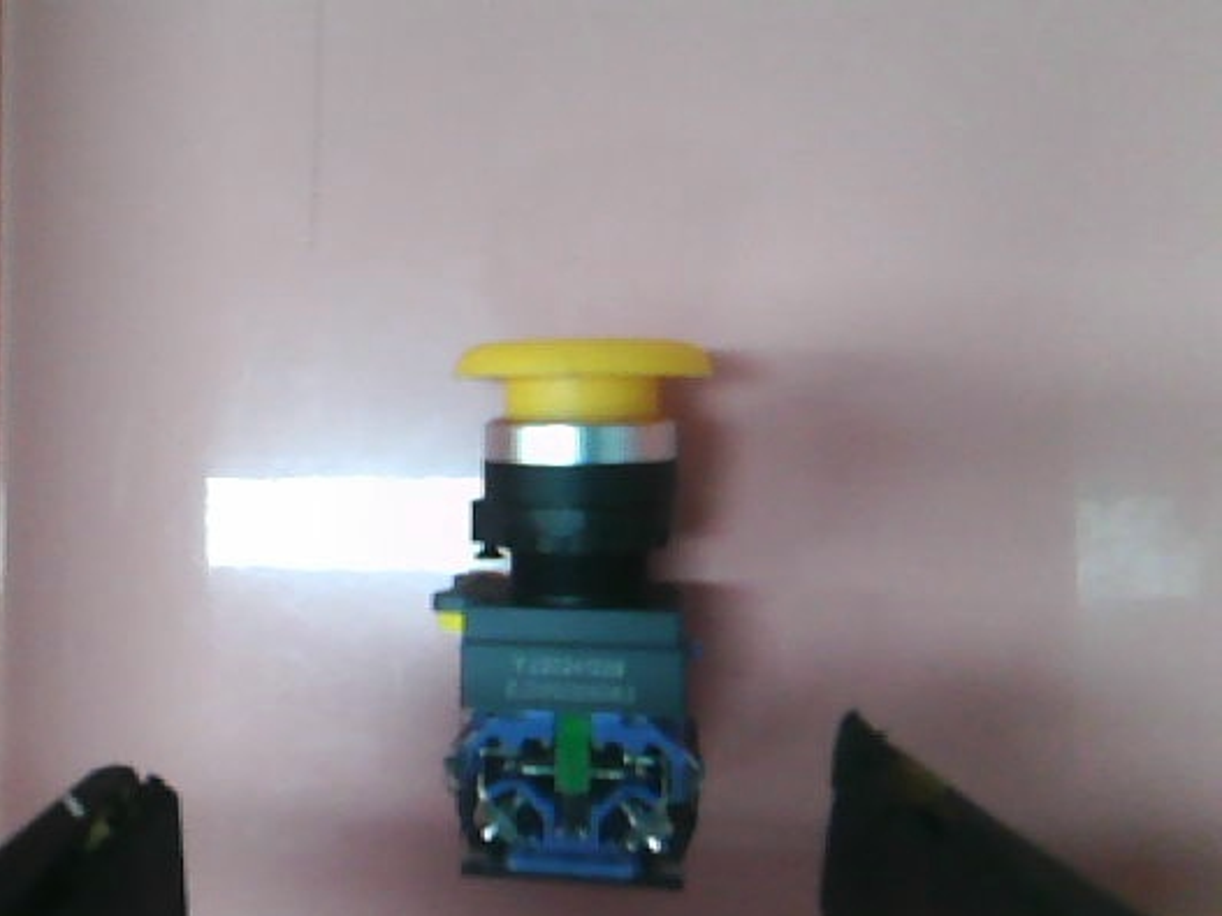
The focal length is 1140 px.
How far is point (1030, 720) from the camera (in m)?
0.186
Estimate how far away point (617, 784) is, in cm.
15.9
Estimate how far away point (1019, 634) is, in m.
0.186
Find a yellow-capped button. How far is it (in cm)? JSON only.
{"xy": [559, 381], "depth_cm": 15.9}
